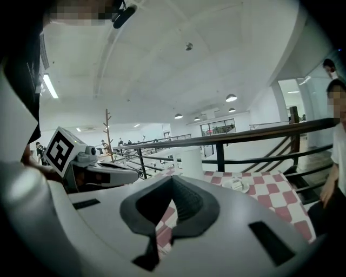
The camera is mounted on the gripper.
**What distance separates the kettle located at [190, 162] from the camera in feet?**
1.6 feet or so.

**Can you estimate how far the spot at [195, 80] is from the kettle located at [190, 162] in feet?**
Around 13.1 feet.

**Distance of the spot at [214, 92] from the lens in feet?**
The spot at [214, 92] sits about 12.9 feet away.

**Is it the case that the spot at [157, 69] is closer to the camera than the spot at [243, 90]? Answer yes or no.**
Yes.

